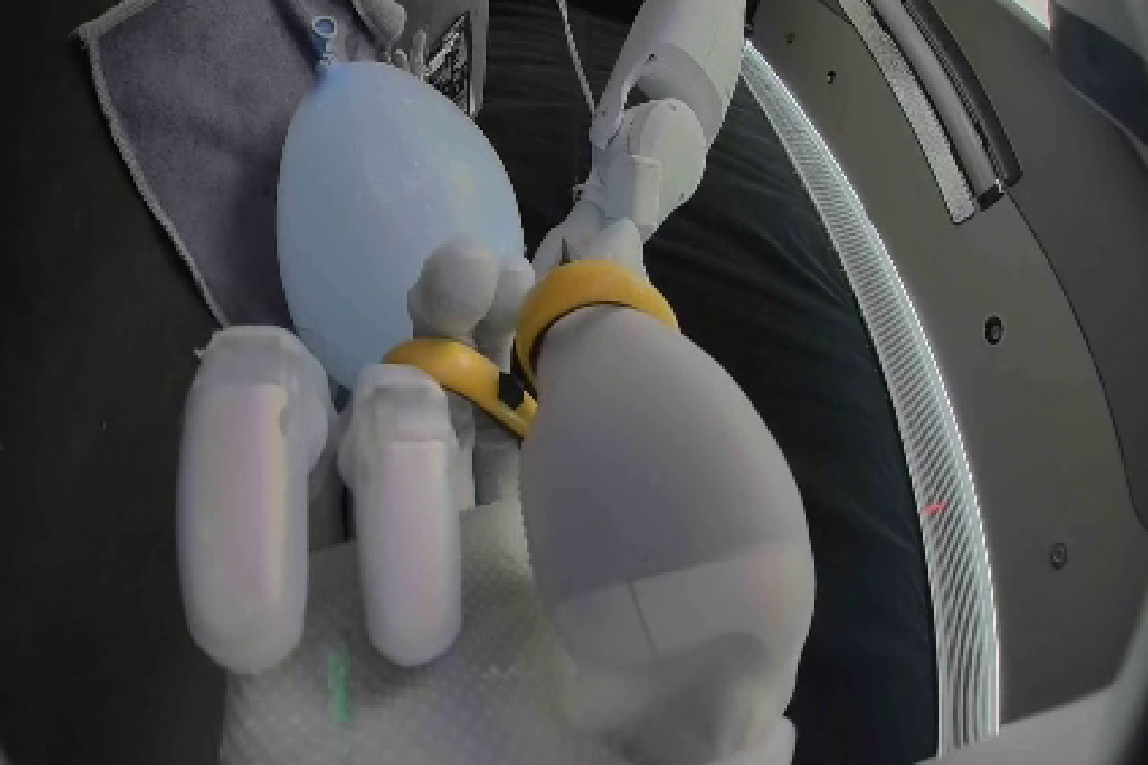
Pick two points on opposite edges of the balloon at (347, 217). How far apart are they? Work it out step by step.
Real size ≈ 13.0 cm
Endpoints: (281, 269), (470, 123)
Size in the image = sqrt((470 - 281)^2 + (269 - 123)^2) = 239 px
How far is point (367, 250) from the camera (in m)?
0.172
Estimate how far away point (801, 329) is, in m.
1.099
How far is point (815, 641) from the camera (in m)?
0.626
